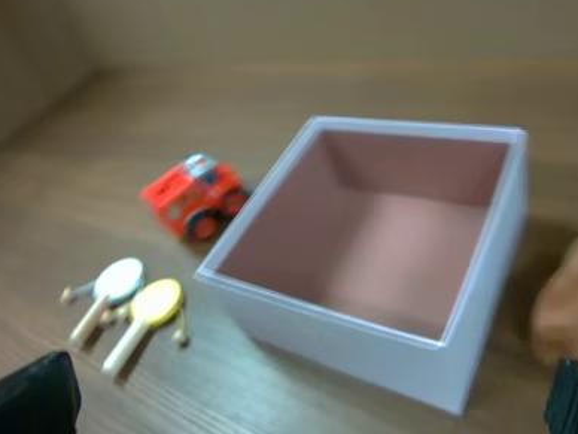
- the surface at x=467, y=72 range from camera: 58.7 cm
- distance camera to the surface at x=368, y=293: 41.0 cm
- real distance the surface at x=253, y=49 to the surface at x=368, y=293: 53.4 cm
